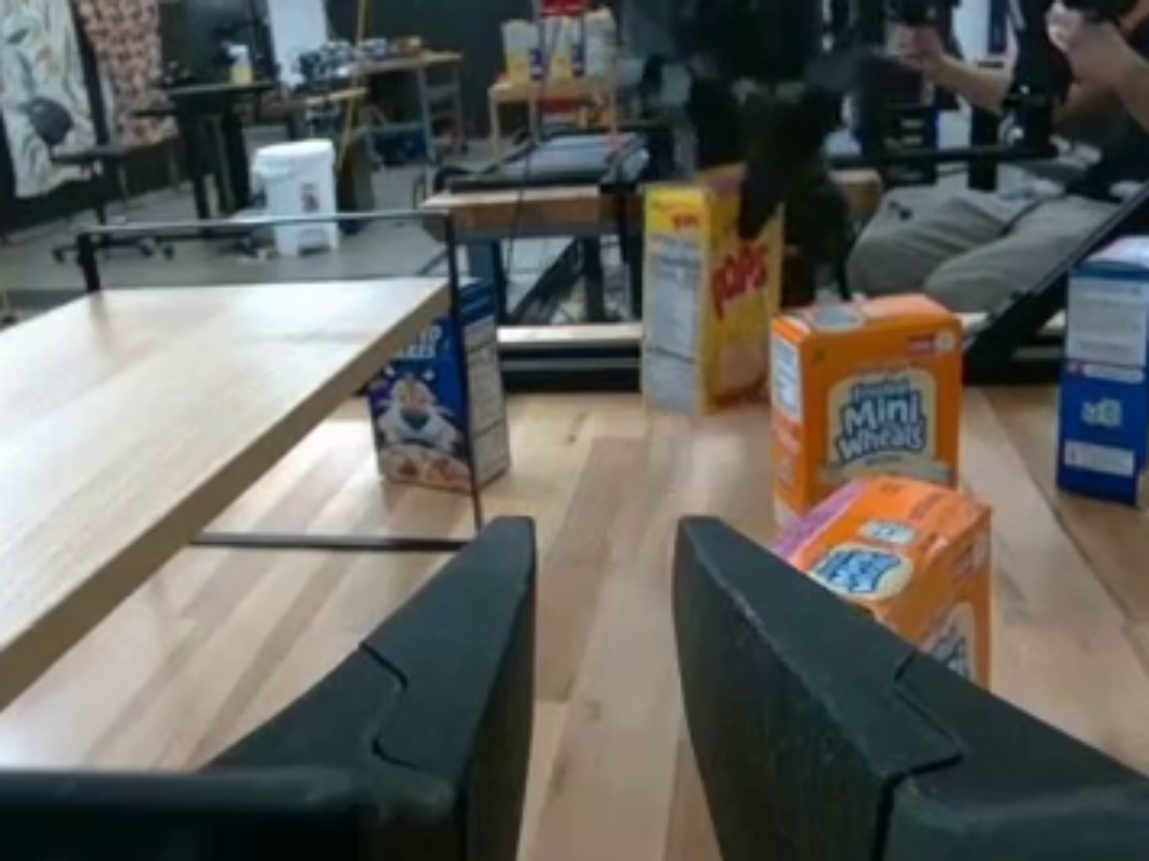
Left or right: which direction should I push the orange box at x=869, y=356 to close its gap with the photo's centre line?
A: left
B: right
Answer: A
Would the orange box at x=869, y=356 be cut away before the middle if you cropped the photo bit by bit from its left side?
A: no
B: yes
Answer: A
